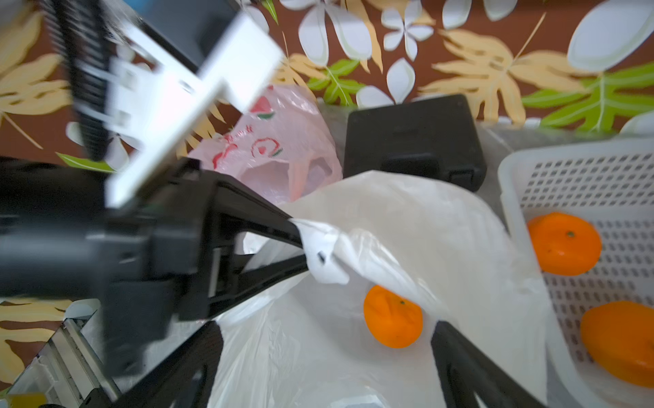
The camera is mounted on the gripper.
The left-right offset of the pink plastic bag located at x=278, y=150 with respect to the end effector is nine centimetres left.
The pink plastic bag located at x=278, y=150 sits forty centimetres from the camera.
The image puts the basket located at x=589, y=180 at a depth of thirty-one centimetres.
For the fingers to line up with the basket located at x=589, y=180, the hand should shift thirty-six centimetres right.
